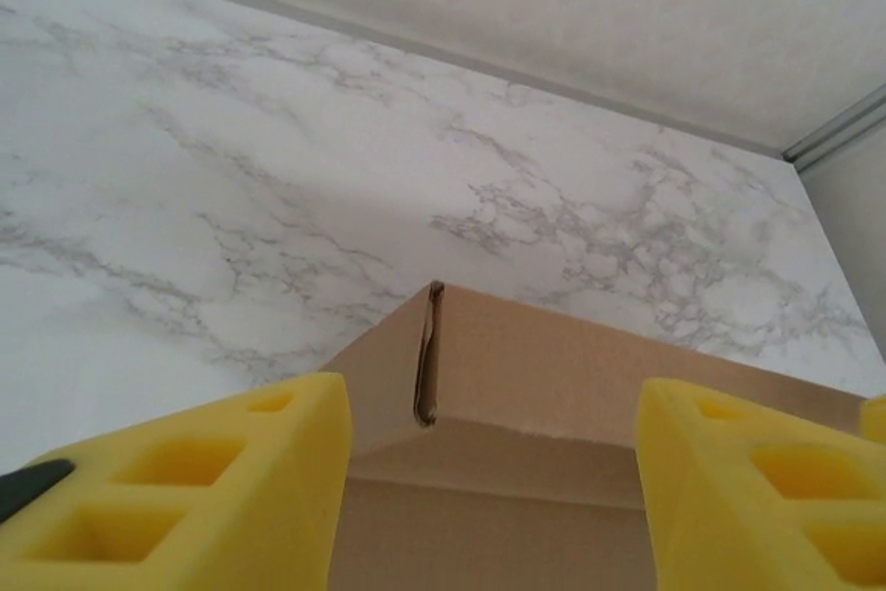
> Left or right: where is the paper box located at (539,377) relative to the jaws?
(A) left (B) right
(B) right
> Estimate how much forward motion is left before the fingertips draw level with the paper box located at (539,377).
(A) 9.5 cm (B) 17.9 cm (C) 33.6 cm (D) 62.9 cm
(A) 9.5 cm
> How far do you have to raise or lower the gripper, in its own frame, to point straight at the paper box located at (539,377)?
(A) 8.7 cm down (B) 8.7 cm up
(A) 8.7 cm down
